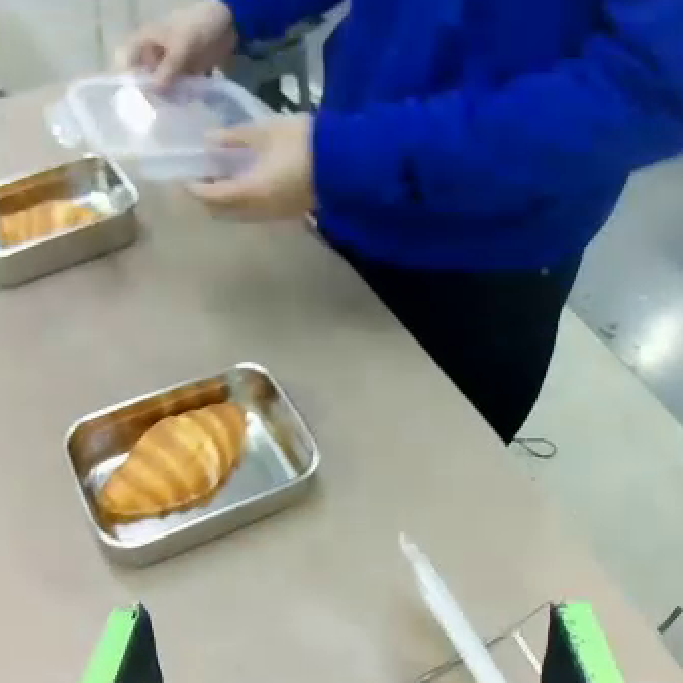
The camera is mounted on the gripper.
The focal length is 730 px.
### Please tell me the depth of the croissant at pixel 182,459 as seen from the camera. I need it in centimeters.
That's 57.3 cm.

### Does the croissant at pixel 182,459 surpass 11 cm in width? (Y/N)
N

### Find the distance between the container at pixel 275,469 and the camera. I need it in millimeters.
The camera is 619 mm from the container at pixel 275,469.

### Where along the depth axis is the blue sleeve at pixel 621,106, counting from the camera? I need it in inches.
Roughly 18.5 in.

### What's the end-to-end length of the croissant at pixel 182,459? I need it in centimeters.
Maybe 12.1 cm.

